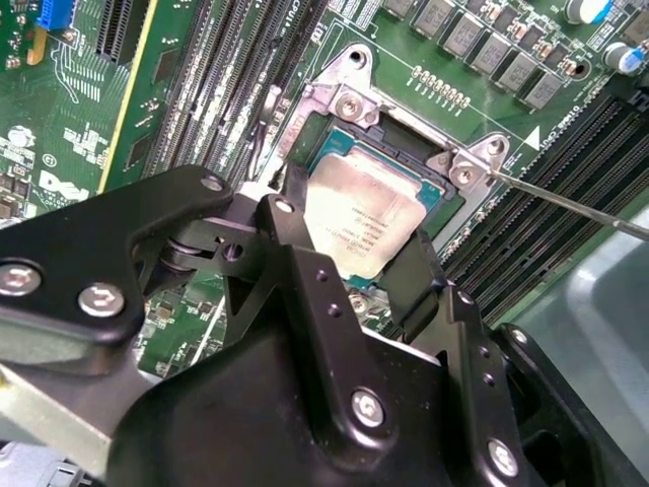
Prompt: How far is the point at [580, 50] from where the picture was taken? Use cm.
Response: About 12.1 cm.

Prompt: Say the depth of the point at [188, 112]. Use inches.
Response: Somewhere near 5.3 in.

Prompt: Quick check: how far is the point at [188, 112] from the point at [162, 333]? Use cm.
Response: Roughly 11.6 cm in a straight line.

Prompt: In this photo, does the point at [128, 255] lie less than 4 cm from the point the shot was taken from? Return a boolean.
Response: false

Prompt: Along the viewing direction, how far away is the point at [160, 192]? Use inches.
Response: Roughly 3.7 in.

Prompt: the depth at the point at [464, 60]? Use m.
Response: About 0.121 m.

